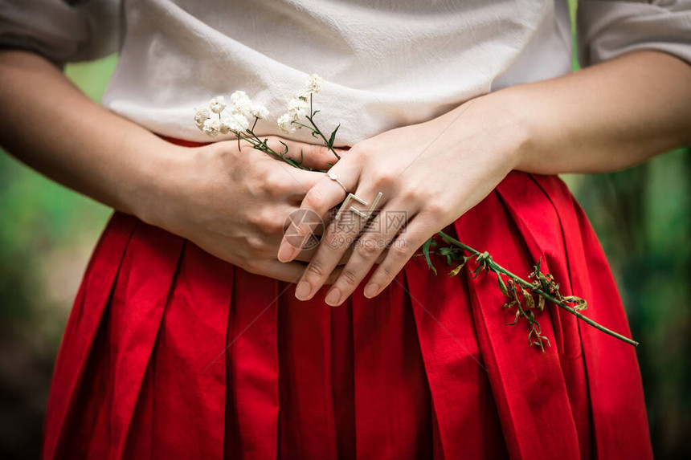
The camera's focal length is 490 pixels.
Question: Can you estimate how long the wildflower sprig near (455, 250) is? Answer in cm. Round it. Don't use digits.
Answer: thirty-one centimetres

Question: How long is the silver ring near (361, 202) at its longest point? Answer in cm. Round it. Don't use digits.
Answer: three centimetres

